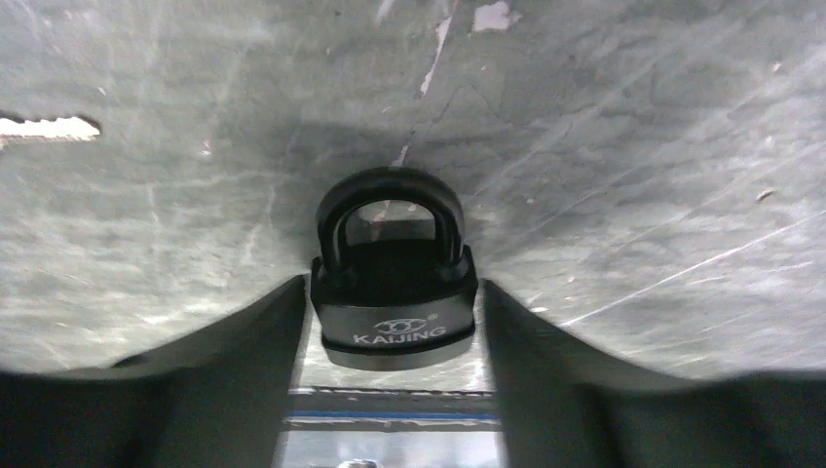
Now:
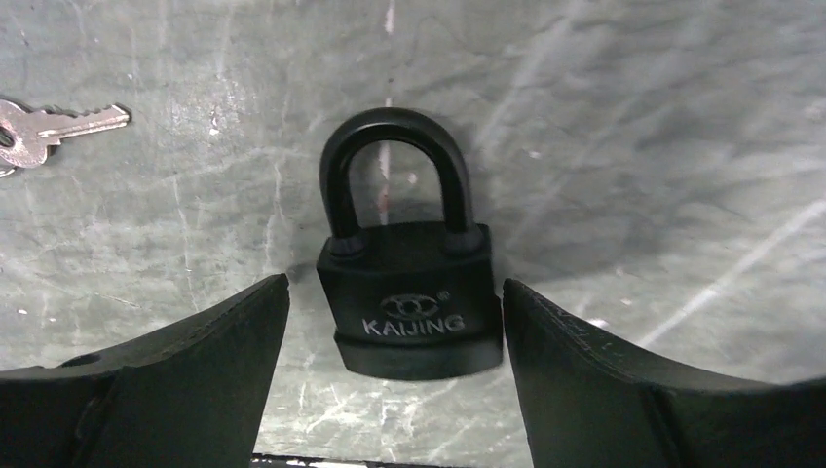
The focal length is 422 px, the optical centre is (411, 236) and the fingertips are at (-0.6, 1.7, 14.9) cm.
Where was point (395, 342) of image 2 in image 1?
[382, 347]
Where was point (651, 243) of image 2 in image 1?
[602, 264]
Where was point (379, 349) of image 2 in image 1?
[362, 352]
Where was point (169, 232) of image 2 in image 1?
[138, 228]
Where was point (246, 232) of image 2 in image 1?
[228, 234]
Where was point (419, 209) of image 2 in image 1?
[412, 230]
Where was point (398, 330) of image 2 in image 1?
[387, 340]
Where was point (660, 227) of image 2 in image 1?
[613, 255]
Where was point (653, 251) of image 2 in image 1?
[601, 269]
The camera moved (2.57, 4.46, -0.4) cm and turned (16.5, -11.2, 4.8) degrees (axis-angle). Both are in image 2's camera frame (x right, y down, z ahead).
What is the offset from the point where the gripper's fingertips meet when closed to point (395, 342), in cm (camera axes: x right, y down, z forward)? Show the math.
In image 1: (382, 347)
Lens distortion: small
Corrected for the turn = (382, 347) rotated by (-16.5, 11.2, -4.8) degrees = (483, 493)
Disparity in y = 493 − 342 = 151 px
Pixels from centre = 493 − 236 = 257 px
Depth = (focal length × move down − pixels from centre × move ahead) / disparity = (422 × 4.46 − 257 × (-0.4)) / 151 = (1882.12 − (-102.8)) / 151 = 1984.92 / 151 = 13.1 cm
Right of the camera = (x − centre x) × depth / focal length = (395 − 411) × 13.1 / 422 = -0.5 cm
Down from the camera = (y − centre y) × depth / focal length = (342 − 236) × 13.1 / 422 = 3.3 cm
Offset = (right, down, depth) − fingertips = (-0.5, 3.3, 13.1) − (-0.6, 1.7, 14.9) = (0.1, 1.6, -1.8) cm
Between the fingers? yes
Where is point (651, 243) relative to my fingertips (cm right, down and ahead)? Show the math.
In image 1: (602, 264)
Lens distortion: small
Corrected for the turn = (602, 264) rotated by (-16.5, 11.2, -4.8) degrees = (737, 380)
Disparity in y = 380 − 243 = 137 px
Pixels from centre = 380 − 236 = 144 px
Depth = (focal length × move down − pixels from centre × move ahead) / disparity = (422 × 4.46 − 144 × (-0.4)) / 137 = (1882.12 − (-57.6)) / 137 = 1939.72 / 137 = 14.2 cm
Right of the camera = (x − centre x) × depth / focal length = (651 − 411) × 14.2 / 422 = 8.1 cm
Down from the camera = (y − centre y) × depth / focal length = (243 − 236) × 14.2 / 422 = 0.2 cm
Offset = (right, down, depth) − fingertips = (8.1, 0.2, 14.2) − (-0.6, 1.7, 14.9) = (8.7, -1.5, -0.7) cm
Between the fingers? no
